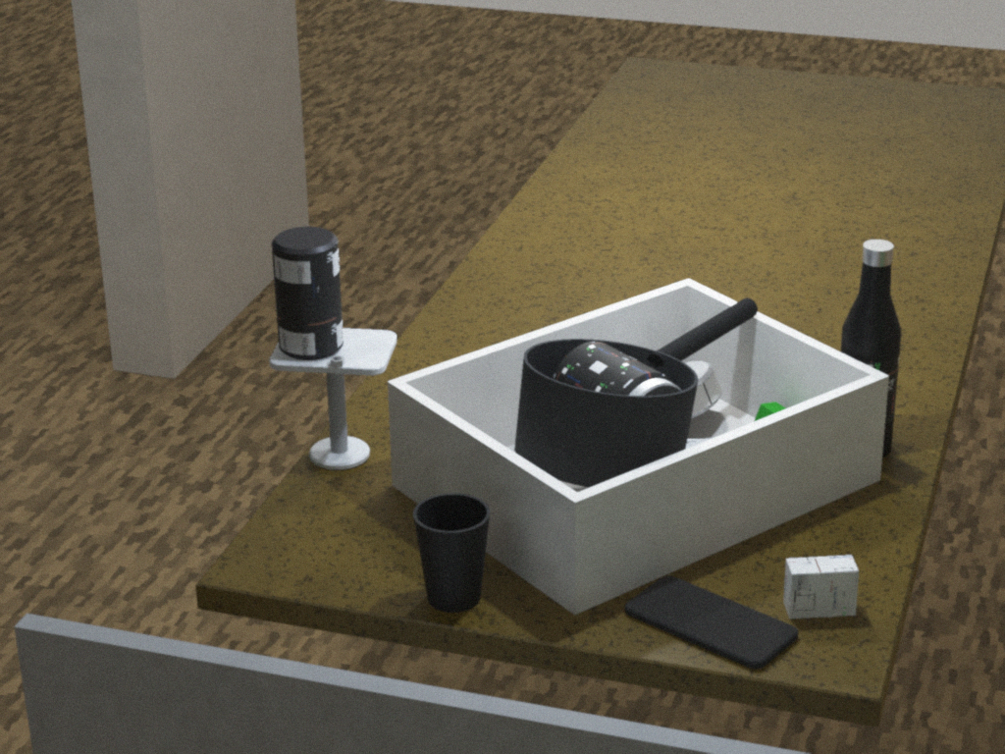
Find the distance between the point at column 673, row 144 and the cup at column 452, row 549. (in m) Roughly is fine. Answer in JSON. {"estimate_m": 1.3}
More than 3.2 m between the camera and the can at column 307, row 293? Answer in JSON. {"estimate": false}
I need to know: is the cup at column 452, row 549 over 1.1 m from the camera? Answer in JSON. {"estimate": true}
